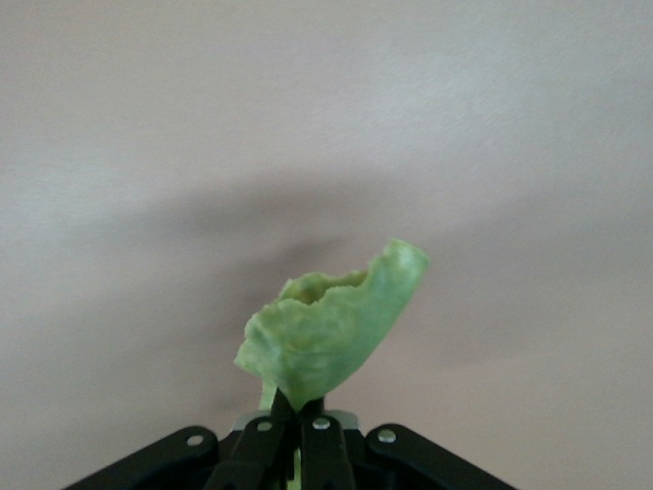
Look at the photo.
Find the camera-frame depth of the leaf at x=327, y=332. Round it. Somewhere near 0.14 meters.
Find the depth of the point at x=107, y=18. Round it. Somewhere near 0.25 meters.
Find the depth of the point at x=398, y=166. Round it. Somewhere near 0.26 meters.
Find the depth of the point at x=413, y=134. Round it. Somewhere near 0.26 meters.
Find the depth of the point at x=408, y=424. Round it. Somewhere near 0.30 meters.
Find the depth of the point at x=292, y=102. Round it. Somewhere near 0.26 meters.
